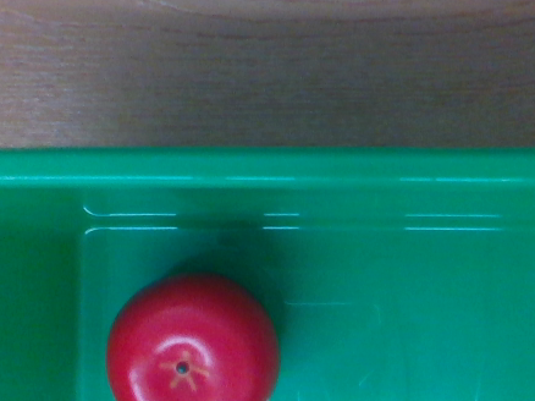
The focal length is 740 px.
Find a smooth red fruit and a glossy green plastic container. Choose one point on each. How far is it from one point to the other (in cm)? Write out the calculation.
Smooth red fruit: at (193, 345), depth ≈ 30.5 cm
Glossy green plastic container: at (464, 302), depth ≈ 36.8 cm
Difference across the image ≈ 12.7 cm
Depth difference = 36.8 - 30.5 = 6.3 cm
Straight-line distance = √(difference across the image² + depth difference²) = √(12.7² + 6.3²) = 14.2 cm
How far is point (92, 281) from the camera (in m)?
0.37
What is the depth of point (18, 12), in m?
0.37
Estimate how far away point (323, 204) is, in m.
0.31
